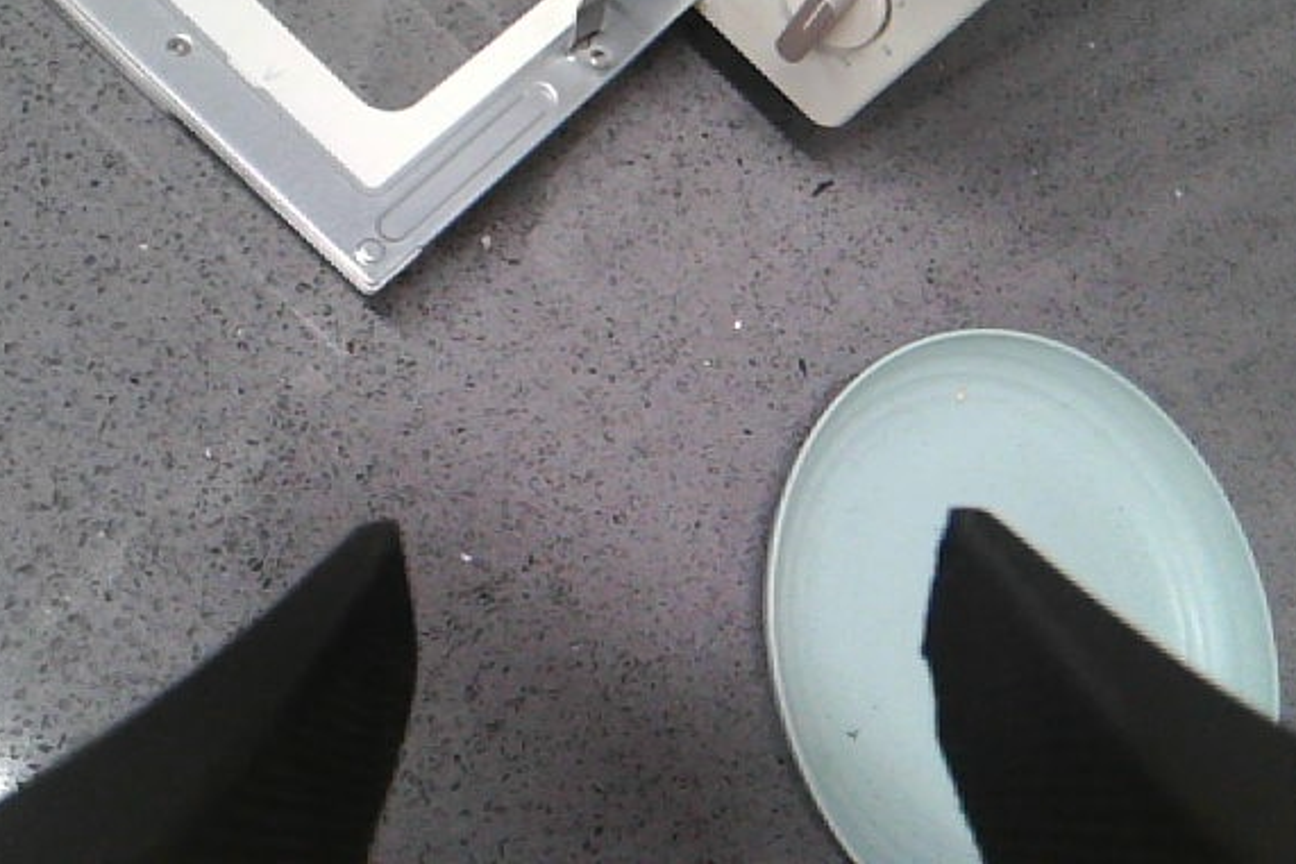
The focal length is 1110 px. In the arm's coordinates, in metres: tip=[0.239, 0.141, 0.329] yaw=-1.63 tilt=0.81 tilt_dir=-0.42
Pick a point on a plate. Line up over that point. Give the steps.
Plate: pixel (1006, 422)
Where the gripper would land: (412, 704)
Offset right in the image ≈ 0.211 m
Offset up in the image ≈ 0.095 m
Image right, in the arm's axes = (cos(yaw), sin(yaw)) = (cos(-1.63), sin(-1.63)) = (-0.059, -0.998)
Image up, in the arm's axes = (-sin(yaw), cos(yaw)) = (0.998, -0.059)
Move = offset right · image right + offset up · image up = 0.211 · (-0.059, -0.998) + 0.095 · (0.998, -0.059) = (0.082, -0.216) m
New position = tip + move = (0.239, 0.141) + (0.082, -0.216) = (0.321, -0.075) m
Length of the move = √(0.082² + (-0.216)²) = 0.231 m
Already lined up (within 0.02 m)? 0.231 ≥ 0.02, so no
